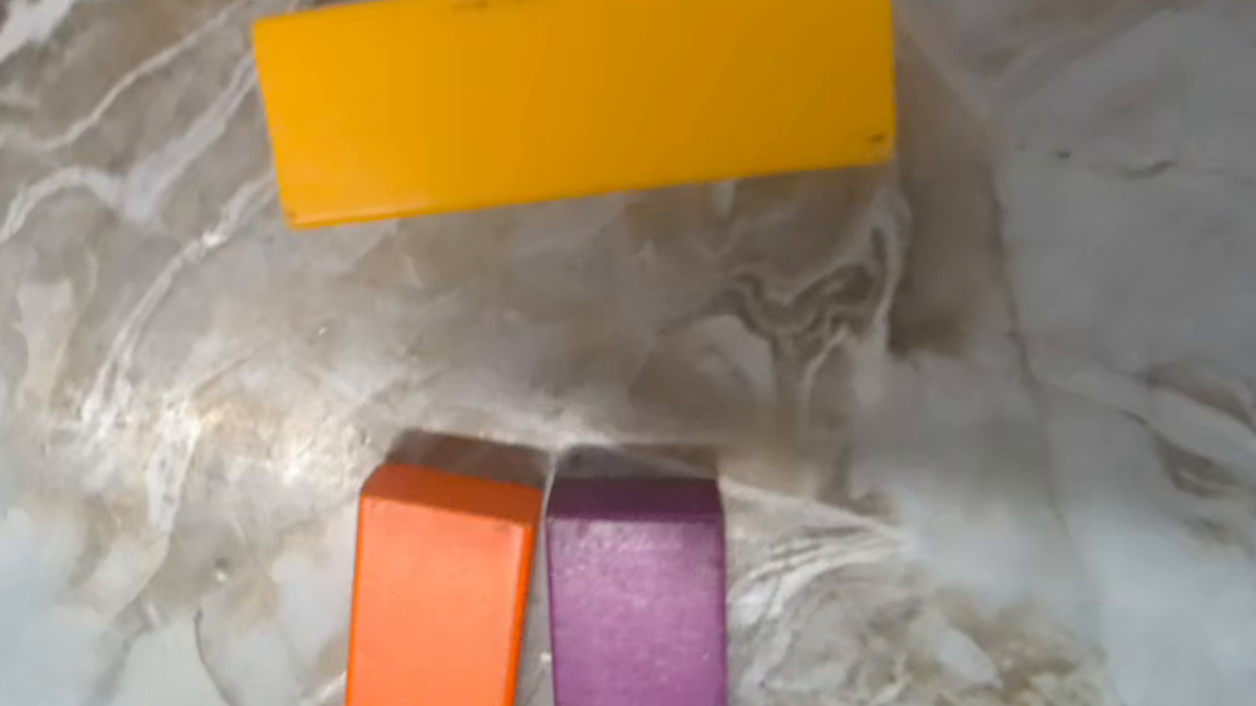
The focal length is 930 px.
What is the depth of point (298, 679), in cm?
17.8
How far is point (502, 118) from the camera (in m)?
0.13
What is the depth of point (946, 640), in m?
0.16
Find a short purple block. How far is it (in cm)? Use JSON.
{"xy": [641, 661], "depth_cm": 15.4}
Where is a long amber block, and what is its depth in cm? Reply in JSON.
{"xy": [578, 71], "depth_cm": 13.2}
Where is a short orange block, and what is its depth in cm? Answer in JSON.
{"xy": [430, 654], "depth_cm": 15.7}
